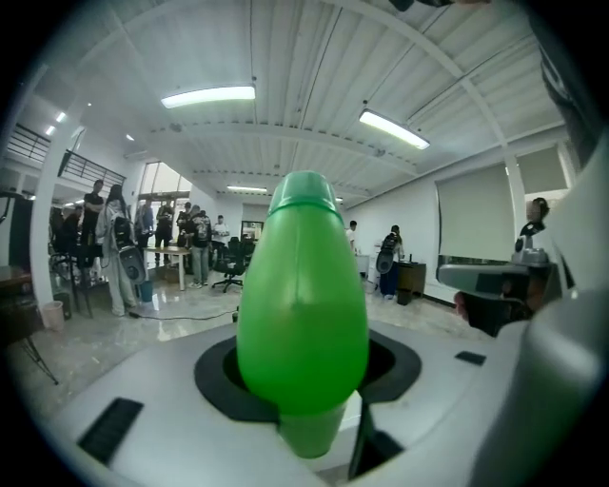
Pixel (x=264, y=272) is at a depth of 0.07 metres.
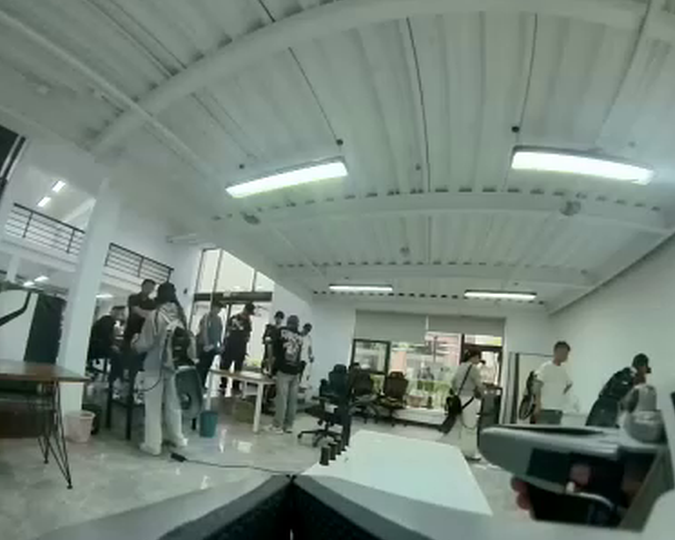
Pixel (x=302, y=225) is at a depth of 3.86 metres.
